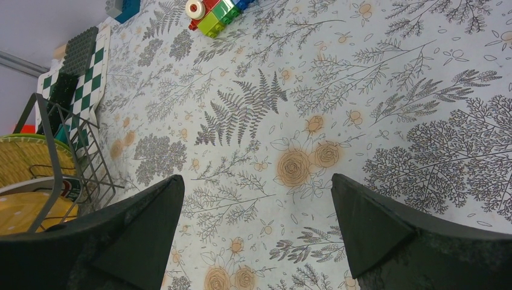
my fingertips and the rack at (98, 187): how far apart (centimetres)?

44.2 centimetres

